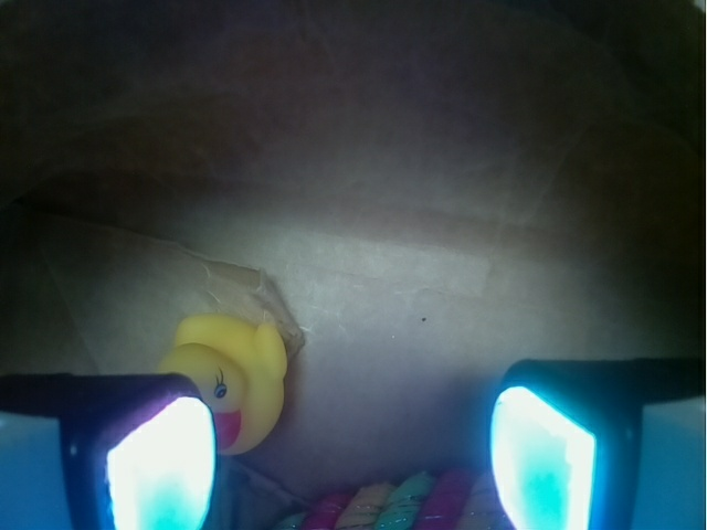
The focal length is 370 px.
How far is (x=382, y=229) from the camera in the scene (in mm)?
102

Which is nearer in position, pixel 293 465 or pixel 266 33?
pixel 266 33

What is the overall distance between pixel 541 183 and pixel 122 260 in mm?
117

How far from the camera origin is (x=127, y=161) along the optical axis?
0.098m

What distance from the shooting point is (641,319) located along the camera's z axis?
9.6cm

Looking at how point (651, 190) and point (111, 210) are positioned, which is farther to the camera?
point (111, 210)

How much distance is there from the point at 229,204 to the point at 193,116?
1.06 inches

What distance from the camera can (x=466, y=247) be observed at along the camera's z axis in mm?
100

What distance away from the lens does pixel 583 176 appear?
8.4 cm

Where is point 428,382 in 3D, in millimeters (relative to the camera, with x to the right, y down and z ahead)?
(25, 30, 97)

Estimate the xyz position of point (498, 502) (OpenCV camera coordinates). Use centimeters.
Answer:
(3.8, 5.4, 8.1)

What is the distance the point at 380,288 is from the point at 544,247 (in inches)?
1.81

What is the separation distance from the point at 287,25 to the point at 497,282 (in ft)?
0.263

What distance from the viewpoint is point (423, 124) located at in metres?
0.083

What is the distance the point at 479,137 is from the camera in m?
0.084

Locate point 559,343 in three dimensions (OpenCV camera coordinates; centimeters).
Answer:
(6.1, 2.0, 9.6)

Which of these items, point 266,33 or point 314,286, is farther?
point 314,286

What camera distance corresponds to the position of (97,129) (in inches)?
3.29

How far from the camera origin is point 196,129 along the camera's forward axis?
8.8 centimetres

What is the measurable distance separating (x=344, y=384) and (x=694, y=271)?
4.08 inches

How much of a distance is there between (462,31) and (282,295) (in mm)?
75
